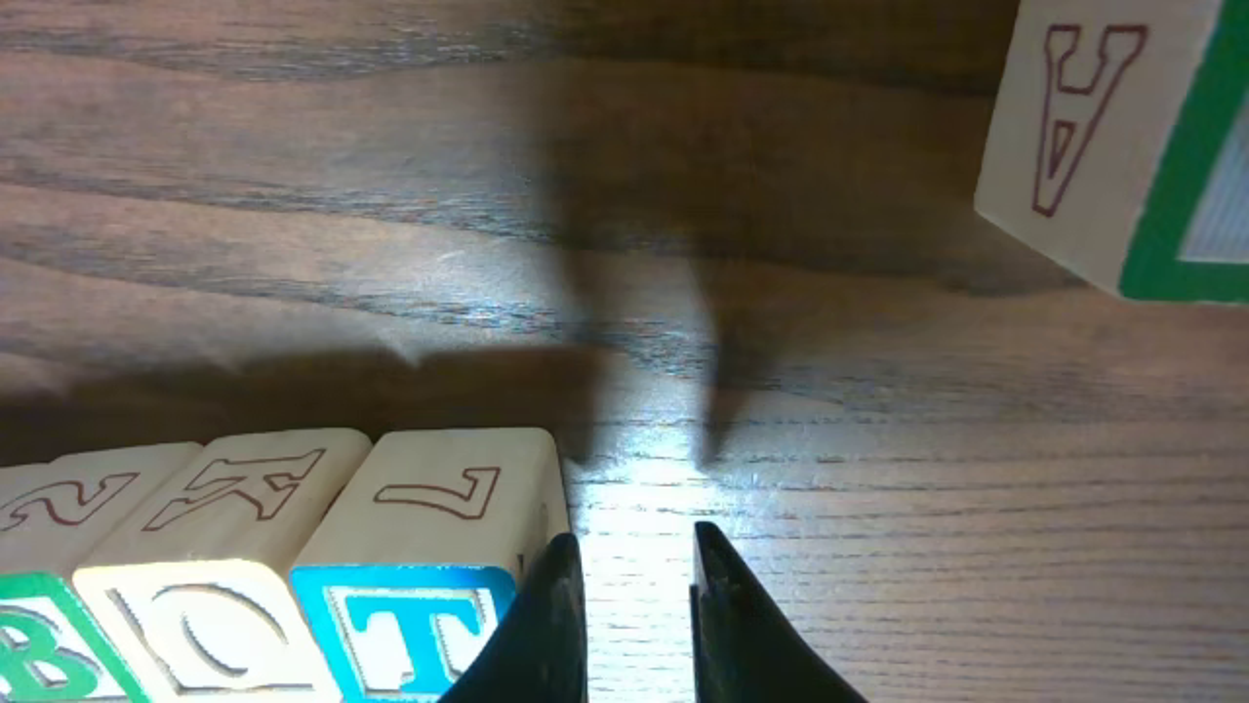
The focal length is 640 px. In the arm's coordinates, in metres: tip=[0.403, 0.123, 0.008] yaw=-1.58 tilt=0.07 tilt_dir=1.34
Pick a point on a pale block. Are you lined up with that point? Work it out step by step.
Pale block: at (449, 514)
Spot straight below the gripper: (624, 508)
Gap right in the image ≈ -0.022 m
Gap up in the image ≈ 0.015 m
Image right, in the arm's axes = (cos(yaw), sin(yaw)) = (cos(-1.58), sin(-1.58)) = (-0.009, -1.000)
Image up, in the arm's axes = (-sin(yaw), cos(yaw)) = (1.000, -0.009)
Move = gap right * image right + gap up * image up = -0.022 * (-0.009, -1.000) + 0.015 * (1.000, -0.009) = (0.015, 0.022) m
New position = tip + move = (0.403, 0.123) + (0.015, 0.022) = (0.418, 0.145) m
Distance to move = sqrt(0.015^2 + 0.022^2) = 0.027 m
Lined up (within 0.02 m)? 0.027 >= 0.02, so no
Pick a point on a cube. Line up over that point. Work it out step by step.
Cube: at (1117, 153)
Spot straight below the gripper: (624, 508)
Gap right in the image ≈ 0.045 m
Gap up in the image ≈ 0.063 m
Image right, in the arm's axes = (cos(yaw), sin(yaw)) = (cos(-1.58), sin(-1.58)) = (-0.009, -1.000)
Image up, in the arm's axes = (-sin(yaw), cos(yaw)) = (1.000, -0.009)
Move = gap right * image right + gap up * image up = 0.045 * (-0.009, -1.000) + 0.063 * (1.000, -0.009) = (0.063, -0.046) m
New position = tip + move = (0.403, 0.123) + (0.063, -0.046) = (0.466, 0.077) m
Distance to move = sqrt(0.063^2 + (-0.046)^2) = 0.078 m
Lined up already (within 0.02 m)? 0.078 >= 0.02, so no
